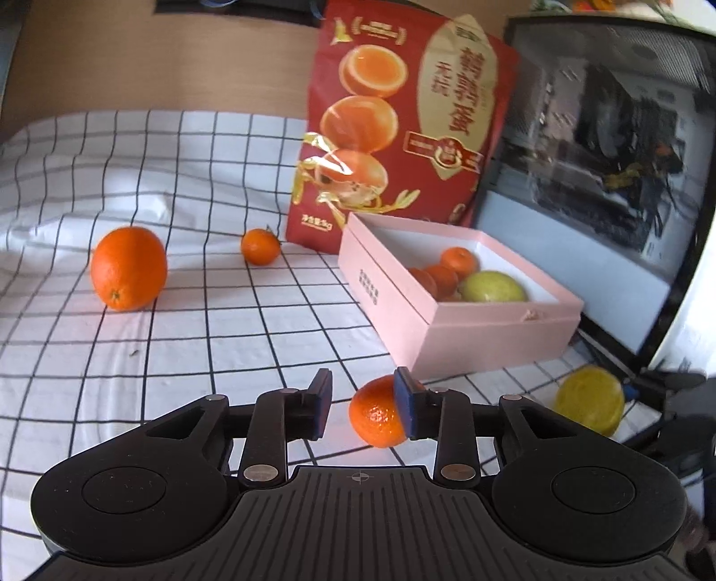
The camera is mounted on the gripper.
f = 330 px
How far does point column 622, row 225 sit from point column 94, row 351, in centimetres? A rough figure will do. 65
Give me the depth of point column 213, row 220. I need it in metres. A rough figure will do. 0.37
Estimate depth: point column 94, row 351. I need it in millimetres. 186
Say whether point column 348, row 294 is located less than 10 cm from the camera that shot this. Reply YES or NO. NO
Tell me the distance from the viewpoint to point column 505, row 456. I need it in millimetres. 73
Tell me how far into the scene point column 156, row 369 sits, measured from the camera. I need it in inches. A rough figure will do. 8
